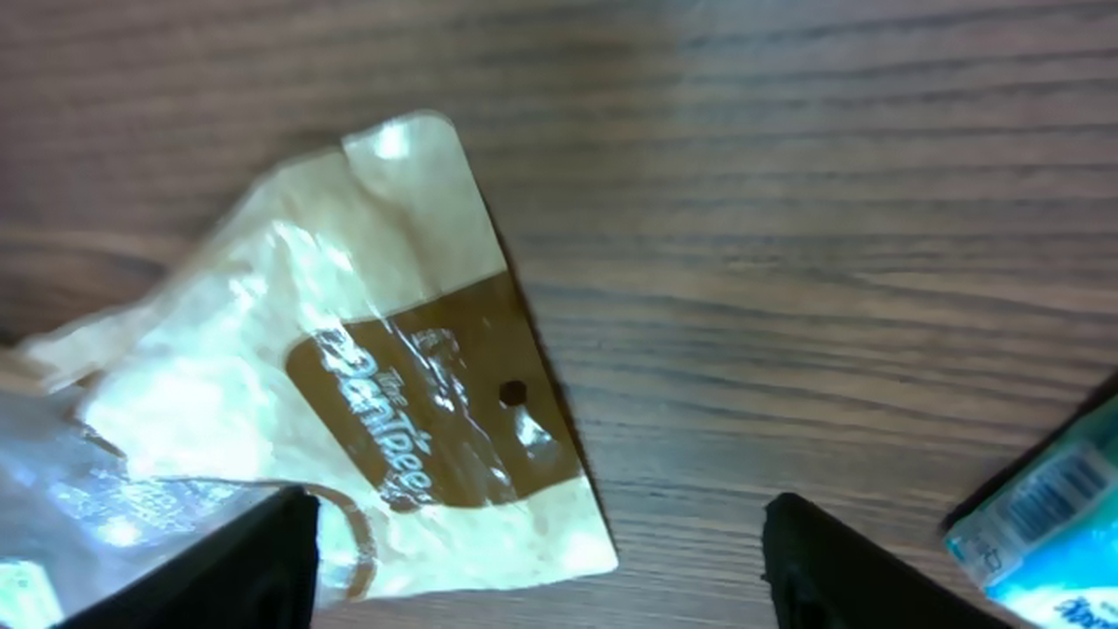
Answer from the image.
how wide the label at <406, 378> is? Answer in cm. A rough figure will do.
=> Somewhere near 6 cm.
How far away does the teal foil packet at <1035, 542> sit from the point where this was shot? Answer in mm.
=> About 155 mm.
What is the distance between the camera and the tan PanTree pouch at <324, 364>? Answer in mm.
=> The camera is 151 mm from the tan PanTree pouch at <324, 364>.
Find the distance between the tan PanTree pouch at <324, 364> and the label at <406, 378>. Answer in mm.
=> Approximately 22 mm.
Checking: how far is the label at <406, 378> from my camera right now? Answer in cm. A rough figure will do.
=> The camera is 16 cm from the label at <406, 378>.
